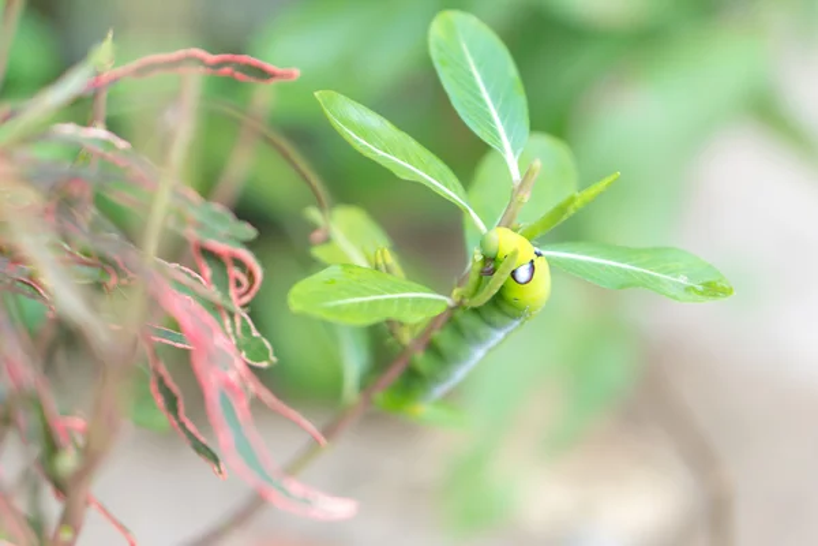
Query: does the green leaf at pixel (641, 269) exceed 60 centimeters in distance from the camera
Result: No
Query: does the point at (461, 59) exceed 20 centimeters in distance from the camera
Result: Yes
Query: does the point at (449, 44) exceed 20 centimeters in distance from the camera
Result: Yes
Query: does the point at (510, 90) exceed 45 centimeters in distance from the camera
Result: No
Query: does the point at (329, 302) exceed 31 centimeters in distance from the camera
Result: No
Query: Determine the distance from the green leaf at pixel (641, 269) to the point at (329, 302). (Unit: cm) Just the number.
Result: 5.7
